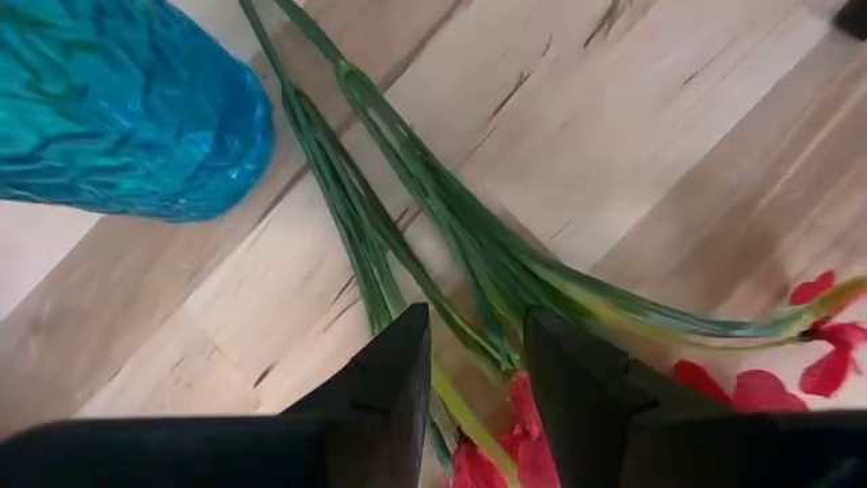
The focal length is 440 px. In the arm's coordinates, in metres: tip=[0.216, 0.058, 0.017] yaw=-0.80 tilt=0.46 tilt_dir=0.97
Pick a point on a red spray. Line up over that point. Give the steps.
Red spray: pixel (465, 241)
Going straight down, the gripper lands at: (484, 310)
Offset right in the image ≈ -0.006 m
Offset up in the image ≈ 0.023 m
Image right, in the arm's axes = (cos(yaw), sin(yaw)) = (cos(-0.80), sin(-0.80)) = (0.697, -0.717)
Image up, in the arm's axes = (-sin(yaw), cos(yaw)) = (0.717, 0.697)
Move = offset right × image right + offset up × image up = -0.006 × (0.697, -0.717) + 0.023 × (0.717, 0.697) = (0.012, 0.020) m
New position = tip + move = (0.216, 0.058) + (0.012, 0.020) = (0.228, 0.078) m
Distance to move = √(0.012² + 0.020²) = 0.023 m
Already lined up (within 0.02 m)? 0.023 ≥ 0.02, so no
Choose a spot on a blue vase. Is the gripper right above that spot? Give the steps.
Blue vase: pixel (122, 122)
Going straight down, the gripper lands at: (484, 310)
Offset right in the image ≈ -0.080 m
Offset up in the image ≈ 0.044 m
Image right, in the arm's axes = (cos(yaw), sin(yaw)) = (cos(-0.80), sin(-0.80)) = (0.697, -0.717)
Image up, in the arm's axes = (-sin(yaw), cos(yaw)) = (0.717, 0.697)
Move = offset right × image right + offset up × image up = -0.080 × (0.697, -0.717) + 0.044 × (0.717, 0.697) = (-0.024, 0.088) m
New position = tip + move = (0.216, 0.058) + (-0.024, 0.088) = (0.192, 0.146) m
Distance to move = √((-0.024)² + 0.088²) = 0.091 m
Lined up (within 0.02 m)? 0.091 ≥ 0.02, so no
